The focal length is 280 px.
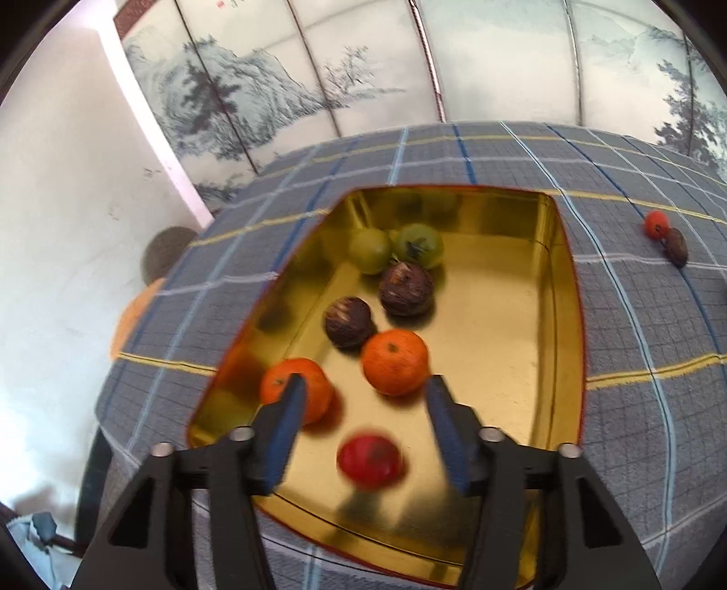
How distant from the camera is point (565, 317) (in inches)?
4.96

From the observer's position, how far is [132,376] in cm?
23.8

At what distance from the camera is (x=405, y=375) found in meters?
0.139

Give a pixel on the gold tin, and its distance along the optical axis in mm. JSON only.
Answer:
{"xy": [564, 290], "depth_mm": 135}

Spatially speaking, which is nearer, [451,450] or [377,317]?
[451,450]

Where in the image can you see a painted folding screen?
(409, 63)

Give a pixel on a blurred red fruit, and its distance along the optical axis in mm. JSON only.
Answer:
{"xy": [369, 460], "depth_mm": 112}

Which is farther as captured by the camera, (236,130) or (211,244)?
(236,130)

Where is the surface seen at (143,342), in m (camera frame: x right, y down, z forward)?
(-0.283, 0.045, 0.273)

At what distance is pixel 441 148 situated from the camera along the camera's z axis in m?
0.380

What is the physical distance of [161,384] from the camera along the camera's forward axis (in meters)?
0.216

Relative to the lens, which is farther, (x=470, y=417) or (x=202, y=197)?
(x=202, y=197)

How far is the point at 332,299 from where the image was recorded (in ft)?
0.728

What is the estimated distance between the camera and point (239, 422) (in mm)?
154

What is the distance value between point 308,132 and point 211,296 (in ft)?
3.556

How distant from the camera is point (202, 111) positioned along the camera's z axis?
0.960 m

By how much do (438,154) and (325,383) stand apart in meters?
0.371

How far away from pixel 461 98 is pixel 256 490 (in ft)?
3.251

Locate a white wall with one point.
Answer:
(59, 204)

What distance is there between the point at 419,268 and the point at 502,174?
21.7 cm

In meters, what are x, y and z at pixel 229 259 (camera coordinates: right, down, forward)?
(-0.173, -0.062, 0.323)
